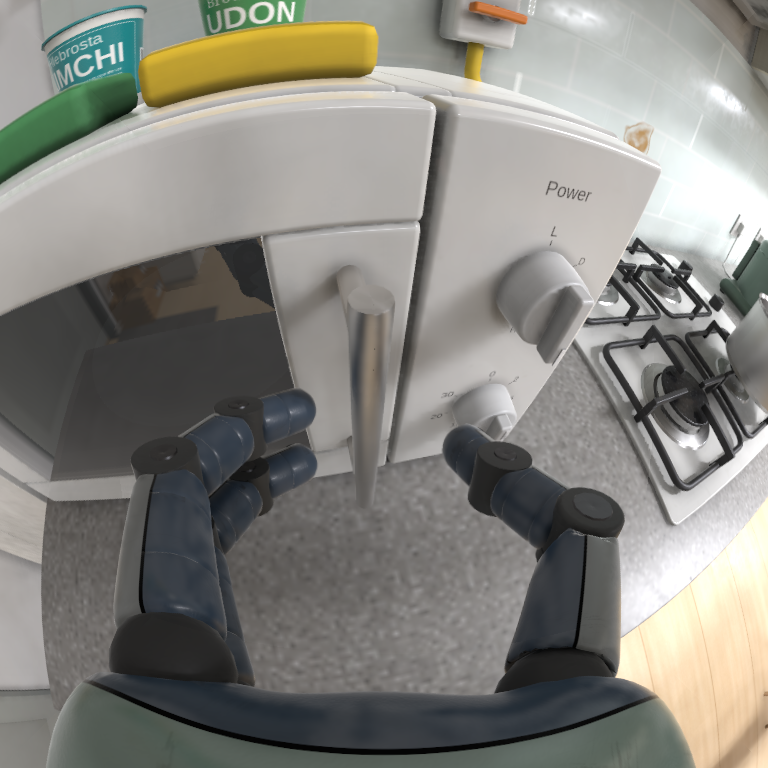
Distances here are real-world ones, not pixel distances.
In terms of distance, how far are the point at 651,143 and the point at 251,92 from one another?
2.538 ft

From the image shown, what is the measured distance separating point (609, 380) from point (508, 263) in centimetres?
32.6

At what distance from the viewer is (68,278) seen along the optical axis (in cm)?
8.3

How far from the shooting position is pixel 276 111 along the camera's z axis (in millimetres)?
68

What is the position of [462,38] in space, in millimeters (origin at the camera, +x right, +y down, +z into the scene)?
(94, -412, 254)

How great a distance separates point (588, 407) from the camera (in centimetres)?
34.4

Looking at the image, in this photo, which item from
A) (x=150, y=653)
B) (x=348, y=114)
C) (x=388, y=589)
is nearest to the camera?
(x=150, y=653)

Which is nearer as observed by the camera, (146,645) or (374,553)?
(146,645)

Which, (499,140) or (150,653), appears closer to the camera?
(150,653)

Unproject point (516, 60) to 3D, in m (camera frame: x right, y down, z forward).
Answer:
(0.189, -0.462, 0.310)

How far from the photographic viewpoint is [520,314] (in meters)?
0.129

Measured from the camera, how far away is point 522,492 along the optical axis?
0.087 m

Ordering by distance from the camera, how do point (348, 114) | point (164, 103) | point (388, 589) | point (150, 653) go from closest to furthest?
point (150, 653), point (348, 114), point (164, 103), point (388, 589)

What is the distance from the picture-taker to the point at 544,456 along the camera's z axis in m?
0.307

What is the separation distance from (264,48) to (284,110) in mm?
73

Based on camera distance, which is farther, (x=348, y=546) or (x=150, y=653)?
(x=348, y=546)

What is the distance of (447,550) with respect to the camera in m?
0.253

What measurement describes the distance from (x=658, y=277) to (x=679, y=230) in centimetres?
35.6

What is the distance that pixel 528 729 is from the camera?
2.0 cm

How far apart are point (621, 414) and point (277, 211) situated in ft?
1.317

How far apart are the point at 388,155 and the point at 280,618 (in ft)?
0.945

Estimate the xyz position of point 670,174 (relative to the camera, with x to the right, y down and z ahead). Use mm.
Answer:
(645, -472, 479)

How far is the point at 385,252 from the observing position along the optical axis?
116 millimetres
